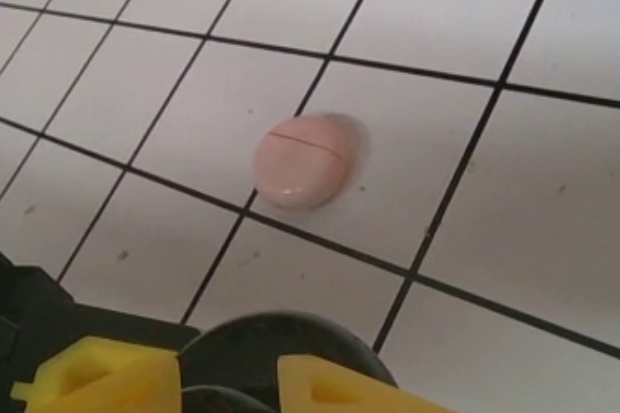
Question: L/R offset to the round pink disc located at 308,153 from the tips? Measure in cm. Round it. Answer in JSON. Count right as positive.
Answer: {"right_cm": 4}

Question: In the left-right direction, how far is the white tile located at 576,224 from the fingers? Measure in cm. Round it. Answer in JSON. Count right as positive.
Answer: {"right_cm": 14}

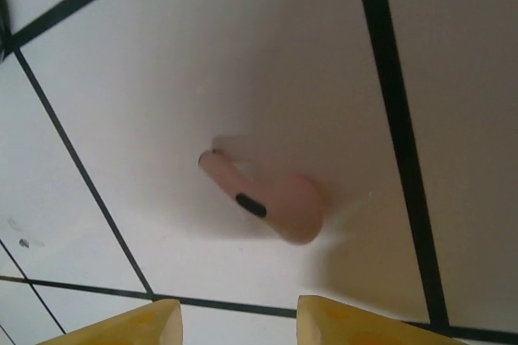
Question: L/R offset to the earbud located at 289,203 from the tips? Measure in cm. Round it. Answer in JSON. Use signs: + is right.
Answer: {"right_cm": 1}

